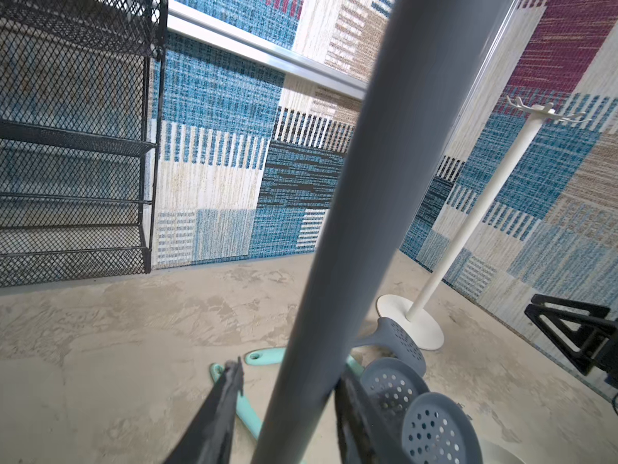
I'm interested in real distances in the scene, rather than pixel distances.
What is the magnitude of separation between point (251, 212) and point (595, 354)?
544 millimetres

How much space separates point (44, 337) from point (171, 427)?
0.196 m

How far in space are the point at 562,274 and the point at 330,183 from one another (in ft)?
1.845

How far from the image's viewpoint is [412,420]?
31.8 centimetres

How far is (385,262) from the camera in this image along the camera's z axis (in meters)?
0.066

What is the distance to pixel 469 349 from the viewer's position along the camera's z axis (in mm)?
563

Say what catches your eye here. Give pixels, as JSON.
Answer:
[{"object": "grey utensil rack", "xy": [371, 201]}]

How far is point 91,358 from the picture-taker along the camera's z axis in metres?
0.299

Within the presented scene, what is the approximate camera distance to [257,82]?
1.441ft

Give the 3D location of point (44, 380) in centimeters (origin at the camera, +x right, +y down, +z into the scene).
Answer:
(-28.9, 15.2, 26.4)

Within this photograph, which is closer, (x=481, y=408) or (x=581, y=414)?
(x=481, y=408)

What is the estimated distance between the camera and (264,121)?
1.586 ft

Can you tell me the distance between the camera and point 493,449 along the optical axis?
0.342 meters

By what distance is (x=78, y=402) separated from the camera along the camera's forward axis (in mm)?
259

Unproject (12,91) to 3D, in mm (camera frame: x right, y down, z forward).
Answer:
(-350, -155, 274)

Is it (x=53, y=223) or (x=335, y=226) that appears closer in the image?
(x=335, y=226)

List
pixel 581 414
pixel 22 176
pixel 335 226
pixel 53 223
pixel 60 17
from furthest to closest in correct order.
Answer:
pixel 581 414, pixel 53 223, pixel 22 176, pixel 60 17, pixel 335 226

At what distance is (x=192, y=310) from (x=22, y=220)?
0.257 meters
